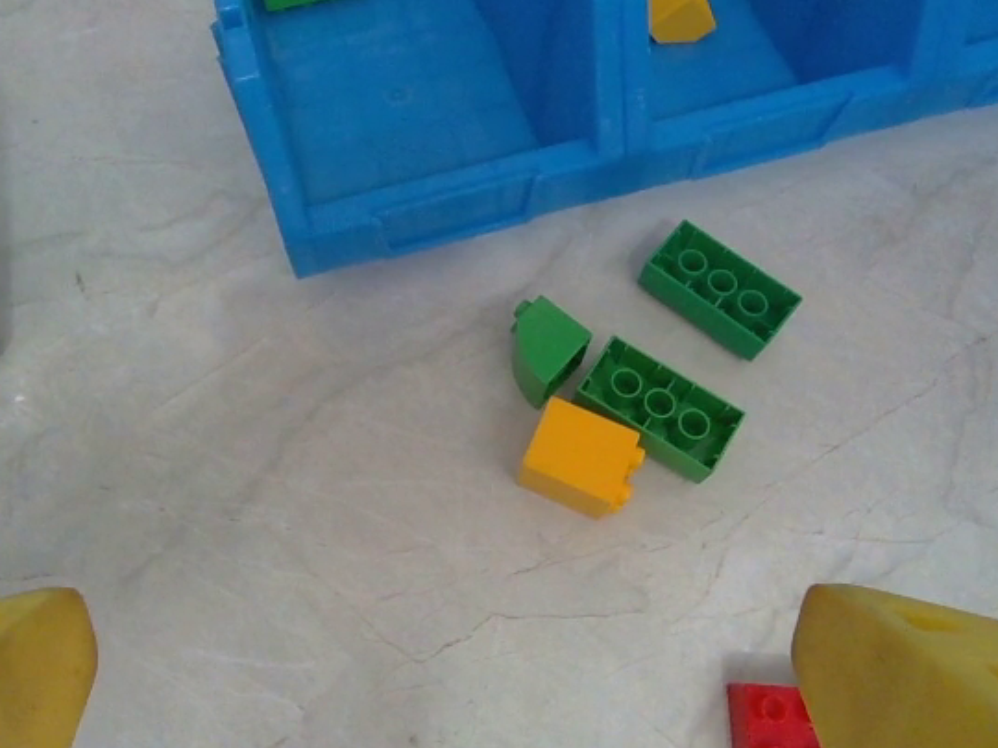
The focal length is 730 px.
(1) If the robot collected items in top-down order as shown in the photo, which of the yellow brick @ [583, 457] or the green brick @ [693, 276] would be collected later? Return JSON.
Solution: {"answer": "the yellow brick"}
(2) If something struck the green brick @ [693, 276] on its left as seen in the photo, would the green brick @ [693, 276] move toward the edge or the middle of the frame? Return JSON.
Solution: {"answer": "the edge"}
